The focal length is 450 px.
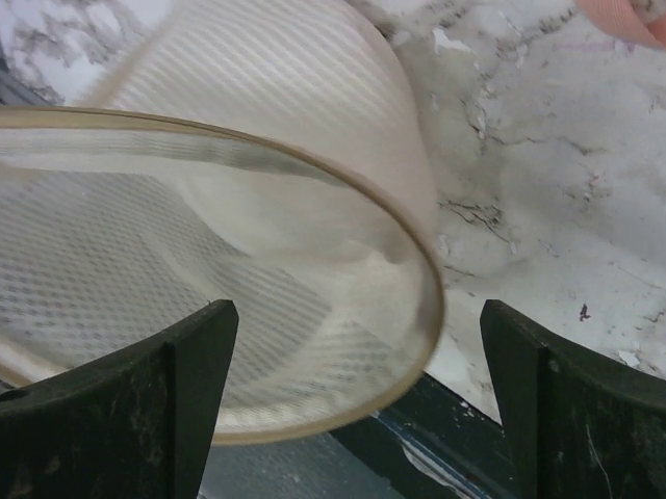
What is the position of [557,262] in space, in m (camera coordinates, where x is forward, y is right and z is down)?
(0.185, 0.096, 0.006)

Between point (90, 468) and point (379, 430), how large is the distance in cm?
26.7

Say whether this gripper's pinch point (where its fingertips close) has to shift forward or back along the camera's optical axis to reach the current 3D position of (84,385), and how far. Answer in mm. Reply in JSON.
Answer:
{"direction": "back", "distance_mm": 66}

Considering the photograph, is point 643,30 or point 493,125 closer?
point 643,30

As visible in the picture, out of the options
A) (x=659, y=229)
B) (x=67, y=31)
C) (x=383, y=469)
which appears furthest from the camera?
(x=67, y=31)

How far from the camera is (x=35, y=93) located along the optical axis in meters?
0.49

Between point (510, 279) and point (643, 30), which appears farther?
point (510, 279)

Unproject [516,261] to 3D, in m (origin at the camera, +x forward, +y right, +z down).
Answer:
(0.198, 0.083, 0.005)

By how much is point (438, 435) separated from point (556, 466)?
21.1 centimetres

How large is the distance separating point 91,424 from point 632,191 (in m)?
0.18

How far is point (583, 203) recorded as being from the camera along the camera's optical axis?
0.17 meters

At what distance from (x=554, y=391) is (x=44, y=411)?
0.09m

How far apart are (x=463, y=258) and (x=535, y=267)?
35 mm

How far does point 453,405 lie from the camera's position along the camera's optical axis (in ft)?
0.86

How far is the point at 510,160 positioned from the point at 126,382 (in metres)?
0.16

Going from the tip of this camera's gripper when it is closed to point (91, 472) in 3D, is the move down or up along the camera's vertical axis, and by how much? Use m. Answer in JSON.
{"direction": "down", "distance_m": 0.017}

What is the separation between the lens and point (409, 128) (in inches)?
7.42

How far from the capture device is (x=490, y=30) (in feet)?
0.55

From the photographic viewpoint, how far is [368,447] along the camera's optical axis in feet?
1.10

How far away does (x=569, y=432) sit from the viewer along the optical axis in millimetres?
80

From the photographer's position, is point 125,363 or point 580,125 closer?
point 125,363

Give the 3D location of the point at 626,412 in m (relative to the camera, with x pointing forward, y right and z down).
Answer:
(0.060, 0.042, 0.023)

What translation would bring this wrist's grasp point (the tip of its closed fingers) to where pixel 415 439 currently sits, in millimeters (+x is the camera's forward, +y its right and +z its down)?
(149, 48, 108)

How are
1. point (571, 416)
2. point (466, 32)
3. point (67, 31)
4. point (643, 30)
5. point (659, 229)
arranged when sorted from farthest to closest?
point (67, 31), point (466, 32), point (659, 229), point (643, 30), point (571, 416)

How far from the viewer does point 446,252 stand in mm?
222

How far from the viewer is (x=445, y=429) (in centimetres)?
27.4

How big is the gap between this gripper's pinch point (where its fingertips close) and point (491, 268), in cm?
9.0
